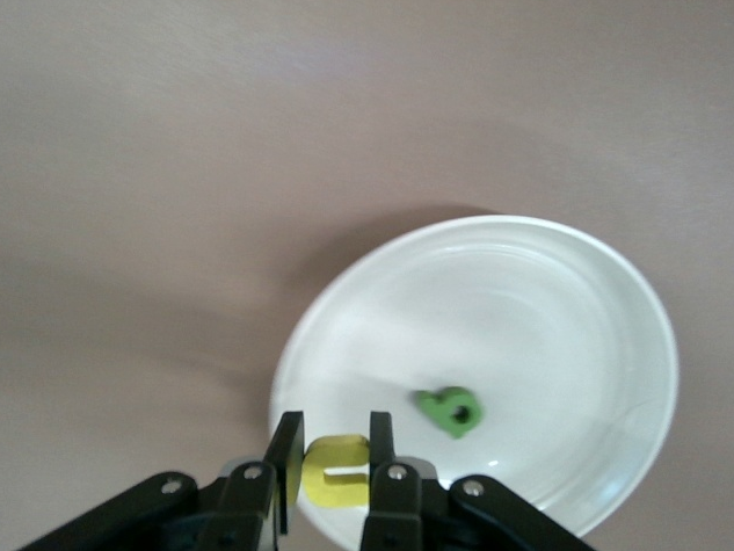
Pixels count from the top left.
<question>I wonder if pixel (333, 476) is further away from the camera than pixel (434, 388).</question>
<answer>No.</answer>
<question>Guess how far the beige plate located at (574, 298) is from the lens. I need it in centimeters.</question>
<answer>21.9 cm.</answer>
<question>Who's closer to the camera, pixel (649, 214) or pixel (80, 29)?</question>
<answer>Pixel (80, 29).</answer>
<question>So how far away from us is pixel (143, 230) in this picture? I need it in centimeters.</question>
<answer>20.8 cm.</answer>
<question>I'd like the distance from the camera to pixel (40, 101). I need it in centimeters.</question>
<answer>19.0 cm.</answer>
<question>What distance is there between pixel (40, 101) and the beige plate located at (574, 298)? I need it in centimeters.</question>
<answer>25.8 cm.</answer>
